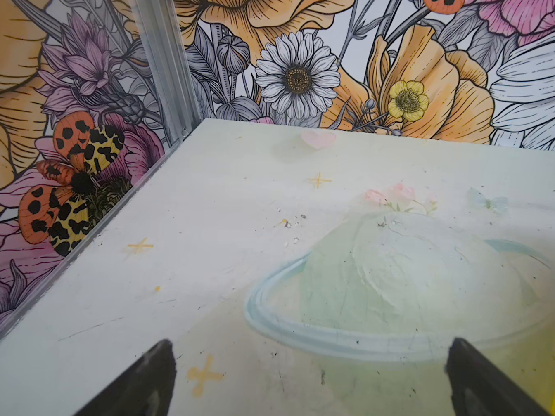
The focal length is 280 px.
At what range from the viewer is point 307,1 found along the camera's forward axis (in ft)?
1.117

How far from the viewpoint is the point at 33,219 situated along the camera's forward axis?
29.4 cm

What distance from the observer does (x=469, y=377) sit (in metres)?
0.079

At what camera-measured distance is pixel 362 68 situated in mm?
362

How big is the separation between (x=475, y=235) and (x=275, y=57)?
33.0 centimetres

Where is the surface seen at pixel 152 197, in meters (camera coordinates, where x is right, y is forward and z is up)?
(-0.132, 0.324, 0.011)

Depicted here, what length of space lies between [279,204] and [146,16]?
29.7 cm

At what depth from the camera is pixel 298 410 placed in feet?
0.559

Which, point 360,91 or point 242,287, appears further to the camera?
point 360,91

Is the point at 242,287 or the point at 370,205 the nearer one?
the point at 242,287

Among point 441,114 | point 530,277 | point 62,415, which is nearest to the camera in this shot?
point 62,415

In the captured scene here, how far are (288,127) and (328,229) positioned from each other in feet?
0.650

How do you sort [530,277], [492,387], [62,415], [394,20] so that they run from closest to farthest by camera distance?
[492,387]
[62,415]
[530,277]
[394,20]

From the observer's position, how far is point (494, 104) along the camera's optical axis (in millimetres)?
333

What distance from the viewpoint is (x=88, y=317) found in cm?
23.0

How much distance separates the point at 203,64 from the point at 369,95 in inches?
9.83

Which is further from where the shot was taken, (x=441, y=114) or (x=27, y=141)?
(x=441, y=114)

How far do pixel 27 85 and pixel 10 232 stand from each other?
12.3 centimetres

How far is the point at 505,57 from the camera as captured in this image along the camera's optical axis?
11.89 inches

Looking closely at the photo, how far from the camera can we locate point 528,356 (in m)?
0.170

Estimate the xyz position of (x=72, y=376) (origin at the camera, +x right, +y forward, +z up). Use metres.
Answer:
(-0.129, 0.201, -0.101)

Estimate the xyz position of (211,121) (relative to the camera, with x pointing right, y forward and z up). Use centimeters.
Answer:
(-9.7, 43.7, 12.3)

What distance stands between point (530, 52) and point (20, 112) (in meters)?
0.536
